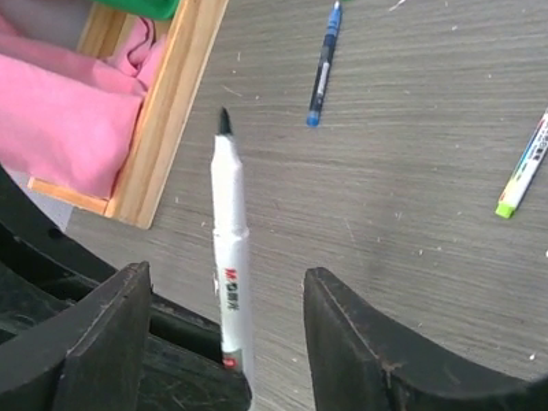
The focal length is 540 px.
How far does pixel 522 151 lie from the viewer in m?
0.354

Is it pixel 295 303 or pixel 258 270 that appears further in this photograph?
pixel 258 270

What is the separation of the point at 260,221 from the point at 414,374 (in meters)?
0.408

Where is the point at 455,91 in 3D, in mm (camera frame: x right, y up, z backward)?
(129, 82, -396)

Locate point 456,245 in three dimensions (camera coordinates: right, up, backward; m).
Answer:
(0.119, -0.027, -0.362)

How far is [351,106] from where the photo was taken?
453 mm

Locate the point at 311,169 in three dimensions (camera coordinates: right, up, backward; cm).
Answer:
(3.1, 3.1, -46.1)

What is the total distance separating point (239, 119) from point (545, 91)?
278mm

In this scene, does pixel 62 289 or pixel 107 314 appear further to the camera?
pixel 62 289

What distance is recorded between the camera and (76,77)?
2.070 ft

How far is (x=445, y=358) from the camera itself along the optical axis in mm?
85

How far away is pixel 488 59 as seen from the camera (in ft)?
1.270

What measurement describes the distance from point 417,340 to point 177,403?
104 millimetres

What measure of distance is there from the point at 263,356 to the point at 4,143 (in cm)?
28.5

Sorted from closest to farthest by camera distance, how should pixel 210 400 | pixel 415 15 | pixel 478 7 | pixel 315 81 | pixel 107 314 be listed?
pixel 107 314, pixel 210 400, pixel 478 7, pixel 415 15, pixel 315 81

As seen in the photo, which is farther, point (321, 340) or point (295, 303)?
point (295, 303)

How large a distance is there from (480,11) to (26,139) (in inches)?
15.16

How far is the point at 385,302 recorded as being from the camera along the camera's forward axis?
38.3 cm

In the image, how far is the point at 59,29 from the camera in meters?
0.703

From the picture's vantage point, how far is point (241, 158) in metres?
0.523

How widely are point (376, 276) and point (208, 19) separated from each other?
35.9 cm

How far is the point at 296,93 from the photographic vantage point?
1.635 ft

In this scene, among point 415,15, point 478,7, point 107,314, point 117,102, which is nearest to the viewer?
point 107,314
